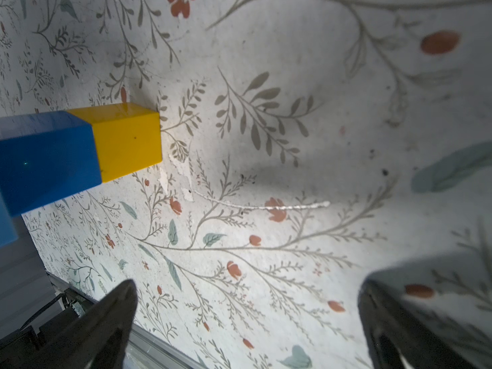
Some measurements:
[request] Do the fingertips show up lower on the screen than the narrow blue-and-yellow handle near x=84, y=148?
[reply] Yes.
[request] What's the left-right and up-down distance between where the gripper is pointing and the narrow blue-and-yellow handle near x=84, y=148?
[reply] It needs 3.3 inches left and 1.8 inches up.
